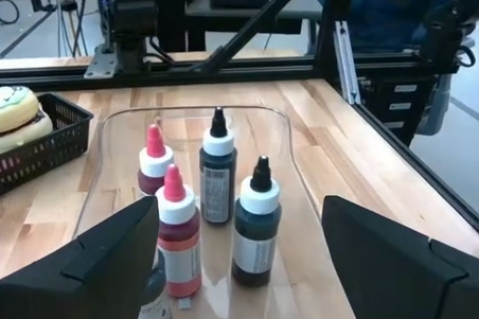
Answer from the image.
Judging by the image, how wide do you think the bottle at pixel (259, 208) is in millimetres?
31
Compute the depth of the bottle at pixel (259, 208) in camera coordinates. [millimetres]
237
